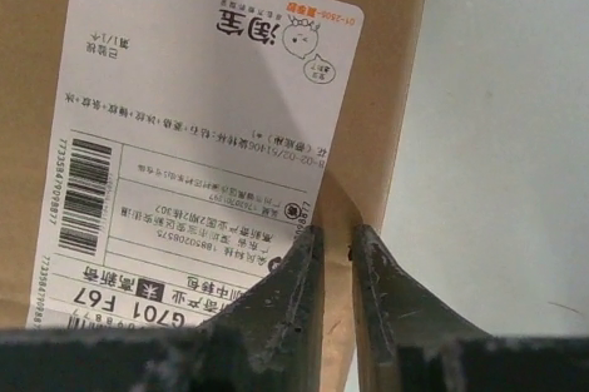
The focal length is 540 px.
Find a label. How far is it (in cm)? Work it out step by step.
Pixel: (208, 51)
Edges: (51, 130), (323, 169)
Span in the image = sqrt((323 - 51)^2 + (169 - 130)^2) = 275 px
Real span: about 8.1 cm
Distance = focal length * real span / span in the image = 540 * 8.1 / 275 = 15.9 cm
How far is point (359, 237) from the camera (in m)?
0.143
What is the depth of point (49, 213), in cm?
16.3
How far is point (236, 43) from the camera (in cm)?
14.6
